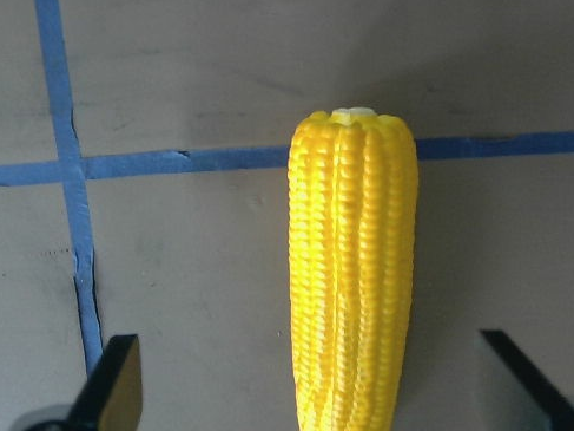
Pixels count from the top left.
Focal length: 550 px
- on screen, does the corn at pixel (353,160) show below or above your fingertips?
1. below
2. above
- 2
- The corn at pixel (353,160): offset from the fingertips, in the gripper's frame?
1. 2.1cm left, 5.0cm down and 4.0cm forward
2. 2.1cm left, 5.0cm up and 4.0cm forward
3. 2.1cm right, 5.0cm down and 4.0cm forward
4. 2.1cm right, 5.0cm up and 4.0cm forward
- 4
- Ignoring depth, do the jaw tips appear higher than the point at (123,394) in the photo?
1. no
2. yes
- 2
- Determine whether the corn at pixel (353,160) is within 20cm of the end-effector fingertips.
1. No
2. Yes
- 2
